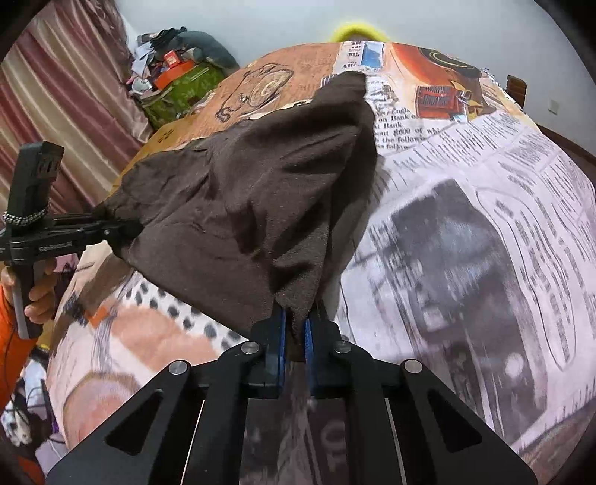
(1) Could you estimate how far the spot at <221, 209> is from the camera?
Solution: 175 mm
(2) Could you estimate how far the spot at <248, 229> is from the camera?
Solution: 135 mm
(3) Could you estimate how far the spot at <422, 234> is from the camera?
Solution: 118 mm
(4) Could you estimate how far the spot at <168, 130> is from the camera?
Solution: 722 mm
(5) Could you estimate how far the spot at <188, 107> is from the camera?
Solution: 1190 mm
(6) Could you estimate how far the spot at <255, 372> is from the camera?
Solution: 68 mm
